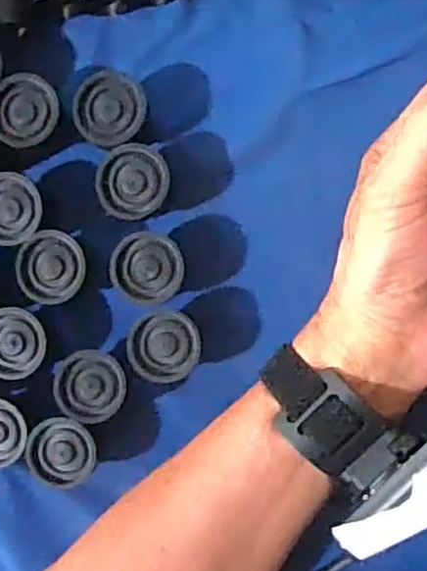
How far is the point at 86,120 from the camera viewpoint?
0.332 meters

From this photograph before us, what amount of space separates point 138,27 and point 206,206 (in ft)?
0.326

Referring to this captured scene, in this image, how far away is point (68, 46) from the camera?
367mm

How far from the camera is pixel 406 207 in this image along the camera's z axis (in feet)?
0.882

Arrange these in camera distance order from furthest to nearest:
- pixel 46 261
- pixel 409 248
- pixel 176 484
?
pixel 46 261, pixel 176 484, pixel 409 248

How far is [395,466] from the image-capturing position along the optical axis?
0.972ft

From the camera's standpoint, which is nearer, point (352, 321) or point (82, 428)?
point (352, 321)

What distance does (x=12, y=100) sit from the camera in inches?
13.31

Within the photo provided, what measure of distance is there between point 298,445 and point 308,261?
0.103 meters

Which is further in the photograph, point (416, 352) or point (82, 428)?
point (82, 428)

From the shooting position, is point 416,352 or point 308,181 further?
point 308,181

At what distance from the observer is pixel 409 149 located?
0.865ft

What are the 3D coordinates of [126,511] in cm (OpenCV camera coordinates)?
(-4.0, 10.5, 30.6)

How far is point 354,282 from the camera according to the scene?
286 millimetres

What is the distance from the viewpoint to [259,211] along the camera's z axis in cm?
35.6

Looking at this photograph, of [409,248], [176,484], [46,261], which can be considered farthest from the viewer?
[46,261]

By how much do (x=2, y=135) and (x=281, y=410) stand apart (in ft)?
0.624

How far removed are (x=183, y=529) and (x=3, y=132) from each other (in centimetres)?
20.9

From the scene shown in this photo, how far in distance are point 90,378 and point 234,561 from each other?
110 millimetres

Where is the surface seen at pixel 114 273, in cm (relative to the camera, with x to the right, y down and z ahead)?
(-4.9, -0.6, 32.9)

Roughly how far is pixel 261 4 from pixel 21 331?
20.5 centimetres

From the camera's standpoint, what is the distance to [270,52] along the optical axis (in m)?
0.357

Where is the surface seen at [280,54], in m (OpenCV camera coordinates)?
(0.033, -0.116, 0.357)
